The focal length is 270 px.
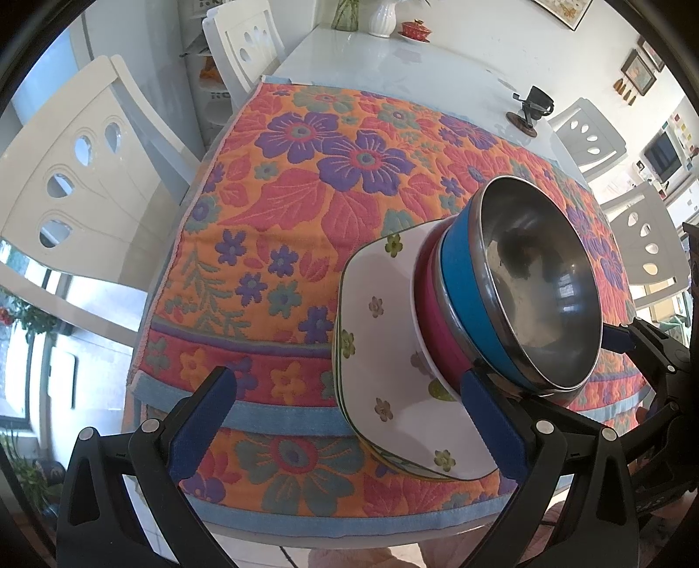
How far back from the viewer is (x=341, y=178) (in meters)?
0.26

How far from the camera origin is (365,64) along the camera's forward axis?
0.43 metres

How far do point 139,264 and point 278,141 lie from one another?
0.948 feet

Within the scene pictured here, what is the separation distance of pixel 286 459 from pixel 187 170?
510mm

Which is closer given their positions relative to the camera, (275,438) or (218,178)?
(275,438)

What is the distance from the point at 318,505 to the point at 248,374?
0.12 metres

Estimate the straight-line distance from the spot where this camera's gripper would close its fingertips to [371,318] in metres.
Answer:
0.05

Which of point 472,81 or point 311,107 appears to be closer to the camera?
point 311,107

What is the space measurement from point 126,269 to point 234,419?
0.32 m

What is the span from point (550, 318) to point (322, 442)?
0.578ft

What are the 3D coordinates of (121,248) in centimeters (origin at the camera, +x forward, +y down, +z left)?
(29.9, -6.8, 34.7)

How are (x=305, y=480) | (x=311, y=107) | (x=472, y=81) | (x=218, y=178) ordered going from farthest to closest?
(x=472, y=81), (x=311, y=107), (x=218, y=178), (x=305, y=480)

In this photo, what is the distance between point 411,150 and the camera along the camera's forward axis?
0.30 meters

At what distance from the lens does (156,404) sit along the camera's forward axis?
15.7 centimetres

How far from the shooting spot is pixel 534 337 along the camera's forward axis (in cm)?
12.9

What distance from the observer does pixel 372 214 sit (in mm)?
252

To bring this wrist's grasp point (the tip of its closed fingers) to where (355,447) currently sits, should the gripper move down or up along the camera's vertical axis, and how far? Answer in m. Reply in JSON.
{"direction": "down", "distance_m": 0.079}

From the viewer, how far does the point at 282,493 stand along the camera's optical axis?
0.15 m

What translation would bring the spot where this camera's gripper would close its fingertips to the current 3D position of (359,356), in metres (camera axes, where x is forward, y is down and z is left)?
(0.031, 0.004, -0.007)

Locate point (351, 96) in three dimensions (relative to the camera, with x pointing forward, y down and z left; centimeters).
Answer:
(34.2, -30.9, -0.5)

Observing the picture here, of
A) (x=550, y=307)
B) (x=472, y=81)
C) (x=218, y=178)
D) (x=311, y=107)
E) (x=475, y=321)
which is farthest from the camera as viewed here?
(x=472, y=81)

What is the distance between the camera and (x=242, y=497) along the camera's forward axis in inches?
5.83

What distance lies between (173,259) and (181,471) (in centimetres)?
20.0

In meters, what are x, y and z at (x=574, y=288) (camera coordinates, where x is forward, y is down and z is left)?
(0.126, -0.003, -0.143)

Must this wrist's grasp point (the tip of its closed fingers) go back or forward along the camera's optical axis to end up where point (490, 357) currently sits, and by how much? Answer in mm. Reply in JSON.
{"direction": "back", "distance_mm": 33}

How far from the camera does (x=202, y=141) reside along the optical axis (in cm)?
106.7

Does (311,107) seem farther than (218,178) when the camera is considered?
Yes
